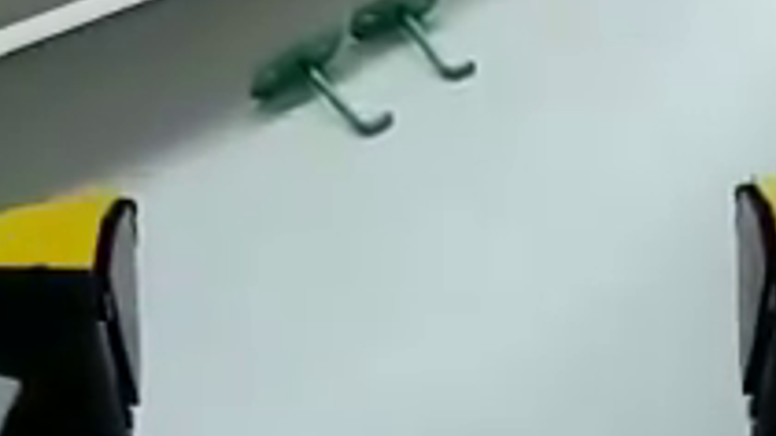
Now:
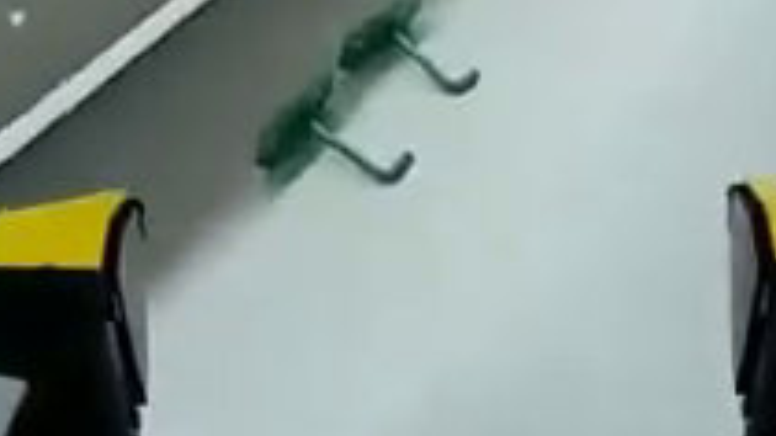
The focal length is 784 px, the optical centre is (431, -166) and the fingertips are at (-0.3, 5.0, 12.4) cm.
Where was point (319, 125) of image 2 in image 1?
[318, 75]
